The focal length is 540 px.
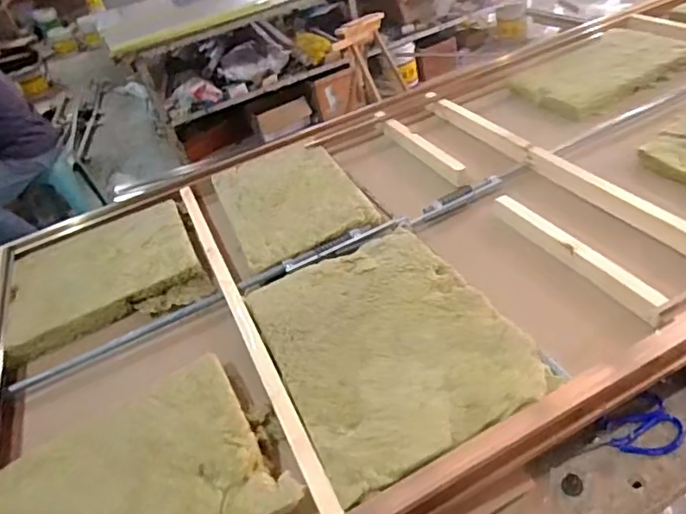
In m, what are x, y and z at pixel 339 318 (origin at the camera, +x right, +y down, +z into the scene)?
(-0.005, 0.100, 0.876)

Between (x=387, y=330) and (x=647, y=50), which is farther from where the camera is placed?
(x=647, y=50)

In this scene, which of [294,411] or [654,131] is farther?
[654,131]

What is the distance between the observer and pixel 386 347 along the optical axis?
805mm

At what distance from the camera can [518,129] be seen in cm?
138.2

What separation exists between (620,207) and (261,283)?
704 mm

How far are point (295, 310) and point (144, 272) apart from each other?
374 mm

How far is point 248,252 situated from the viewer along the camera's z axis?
1.082 meters

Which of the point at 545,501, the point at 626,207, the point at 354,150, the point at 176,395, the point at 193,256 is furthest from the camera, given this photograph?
the point at 354,150

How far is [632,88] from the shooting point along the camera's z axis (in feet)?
4.382

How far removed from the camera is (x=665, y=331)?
27.90 inches

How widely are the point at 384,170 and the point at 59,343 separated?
32.10 inches

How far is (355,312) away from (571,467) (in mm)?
387

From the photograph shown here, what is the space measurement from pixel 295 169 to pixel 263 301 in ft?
1.422

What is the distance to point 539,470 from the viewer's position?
0.726 metres

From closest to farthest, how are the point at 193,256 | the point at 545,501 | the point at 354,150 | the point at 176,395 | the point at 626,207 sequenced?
the point at 545,501, the point at 176,395, the point at 626,207, the point at 193,256, the point at 354,150

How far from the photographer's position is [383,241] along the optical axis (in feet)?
3.366

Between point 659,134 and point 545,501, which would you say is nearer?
point 545,501

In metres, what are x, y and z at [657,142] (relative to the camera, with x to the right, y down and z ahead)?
(0.655, -0.239, 1.093)

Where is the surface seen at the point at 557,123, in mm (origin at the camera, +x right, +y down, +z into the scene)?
(547, -339, 1345)

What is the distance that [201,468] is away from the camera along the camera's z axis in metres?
0.711

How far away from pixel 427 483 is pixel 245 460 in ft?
0.769

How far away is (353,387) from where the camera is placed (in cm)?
75.8
